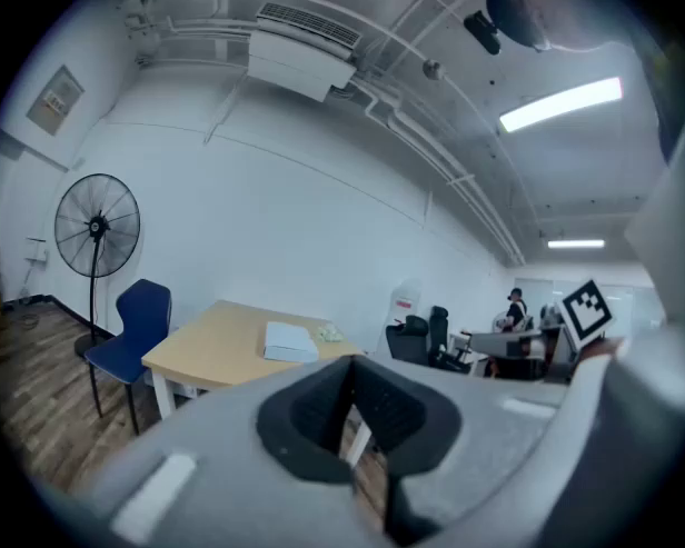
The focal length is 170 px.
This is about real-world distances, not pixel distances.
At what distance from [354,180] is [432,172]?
136.5 cm

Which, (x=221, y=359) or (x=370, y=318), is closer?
(x=221, y=359)

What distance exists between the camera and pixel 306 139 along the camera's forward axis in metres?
1.323

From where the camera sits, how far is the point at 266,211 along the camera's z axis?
124.2 centimetres

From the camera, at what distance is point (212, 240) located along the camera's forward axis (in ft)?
3.579

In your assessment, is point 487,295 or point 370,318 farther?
point 487,295

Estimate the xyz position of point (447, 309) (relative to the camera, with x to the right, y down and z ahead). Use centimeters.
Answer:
(157.4, 53.7, 224.5)

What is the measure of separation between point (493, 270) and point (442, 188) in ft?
7.849

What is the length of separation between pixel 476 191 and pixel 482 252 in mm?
1648

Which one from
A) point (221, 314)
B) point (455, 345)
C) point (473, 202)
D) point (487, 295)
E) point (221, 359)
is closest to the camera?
point (221, 359)

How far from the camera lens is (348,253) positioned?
5.080ft

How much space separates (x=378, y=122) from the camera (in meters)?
1.230

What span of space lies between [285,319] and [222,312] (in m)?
0.432

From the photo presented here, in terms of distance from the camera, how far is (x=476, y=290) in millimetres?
2644

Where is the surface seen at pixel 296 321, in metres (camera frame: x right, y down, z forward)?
(-0.347, 0.360, 1.211)

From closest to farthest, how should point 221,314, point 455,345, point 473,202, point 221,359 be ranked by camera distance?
point 221,359 → point 221,314 → point 473,202 → point 455,345

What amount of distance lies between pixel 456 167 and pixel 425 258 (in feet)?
3.689

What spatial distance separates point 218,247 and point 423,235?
2147mm

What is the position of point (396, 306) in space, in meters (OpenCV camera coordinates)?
(0.567, 0.341, 1.701)

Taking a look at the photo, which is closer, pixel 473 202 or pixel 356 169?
pixel 356 169

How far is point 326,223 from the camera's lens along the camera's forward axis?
1.451 m

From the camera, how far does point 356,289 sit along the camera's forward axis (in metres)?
1.599

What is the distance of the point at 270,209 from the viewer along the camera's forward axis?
1254 millimetres
